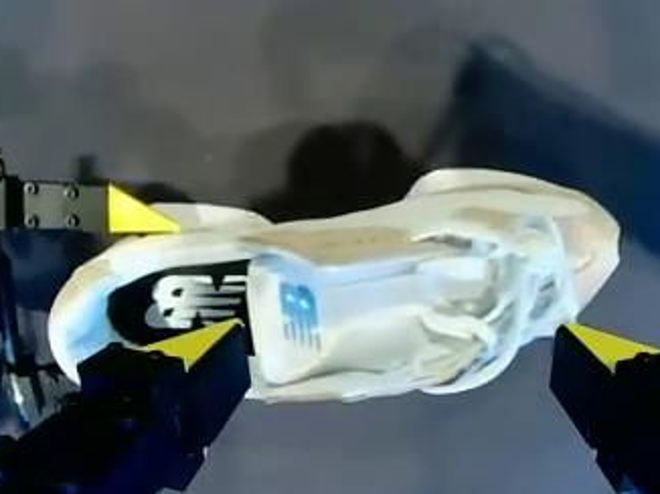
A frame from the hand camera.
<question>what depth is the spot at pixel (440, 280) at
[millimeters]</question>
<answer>164 mm</answer>
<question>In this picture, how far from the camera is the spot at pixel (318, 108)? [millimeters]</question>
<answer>239 mm</answer>
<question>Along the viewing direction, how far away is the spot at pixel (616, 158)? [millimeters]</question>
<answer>254 mm</answer>
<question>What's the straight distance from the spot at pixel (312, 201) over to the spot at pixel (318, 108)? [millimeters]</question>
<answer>54 mm</answer>
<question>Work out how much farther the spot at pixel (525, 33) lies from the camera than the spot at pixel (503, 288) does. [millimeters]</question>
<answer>70 mm</answer>
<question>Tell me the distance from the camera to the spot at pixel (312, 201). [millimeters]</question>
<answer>248 mm</answer>
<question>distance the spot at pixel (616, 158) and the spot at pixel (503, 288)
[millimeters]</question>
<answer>179 mm</answer>
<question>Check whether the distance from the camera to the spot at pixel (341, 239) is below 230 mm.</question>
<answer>yes</answer>
